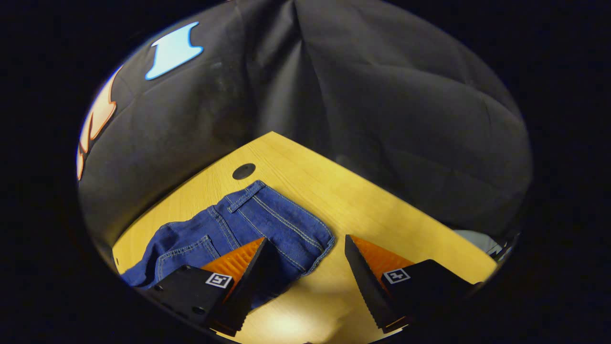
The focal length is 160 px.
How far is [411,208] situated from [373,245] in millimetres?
77

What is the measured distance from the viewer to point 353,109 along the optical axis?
1.650 ft

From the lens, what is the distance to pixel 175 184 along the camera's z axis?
12.15 inches

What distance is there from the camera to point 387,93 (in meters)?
0.386

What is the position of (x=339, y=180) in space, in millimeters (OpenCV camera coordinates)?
(47, 8, 213)

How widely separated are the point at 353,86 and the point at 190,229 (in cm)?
62.2

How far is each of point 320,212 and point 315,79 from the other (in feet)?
1.776

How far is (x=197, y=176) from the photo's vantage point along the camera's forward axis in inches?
13.11

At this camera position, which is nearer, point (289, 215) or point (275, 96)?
point (289, 215)

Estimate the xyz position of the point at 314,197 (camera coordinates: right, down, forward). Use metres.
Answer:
(0.011, 0.032, 0.197)

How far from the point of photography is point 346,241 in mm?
131

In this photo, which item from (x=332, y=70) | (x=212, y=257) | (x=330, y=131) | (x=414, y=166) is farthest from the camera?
(x=330, y=131)

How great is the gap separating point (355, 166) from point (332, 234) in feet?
1.949

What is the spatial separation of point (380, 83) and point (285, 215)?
518 millimetres

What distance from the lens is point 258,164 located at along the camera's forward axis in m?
0.305

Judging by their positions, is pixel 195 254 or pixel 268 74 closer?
pixel 195 254

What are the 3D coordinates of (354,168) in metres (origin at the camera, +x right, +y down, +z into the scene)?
(0.231, -0.040, 0.700)

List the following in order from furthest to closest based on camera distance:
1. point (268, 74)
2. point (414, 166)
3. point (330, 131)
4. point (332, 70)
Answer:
point (330, 131) → point (414, 166) → point (332, 70) → point (268, 74)

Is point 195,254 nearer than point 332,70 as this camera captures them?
Yes

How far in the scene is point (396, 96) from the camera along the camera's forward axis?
1.236 feet

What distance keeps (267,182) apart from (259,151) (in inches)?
5.70

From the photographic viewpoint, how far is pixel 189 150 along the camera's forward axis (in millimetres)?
306

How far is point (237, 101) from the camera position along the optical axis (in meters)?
0.343
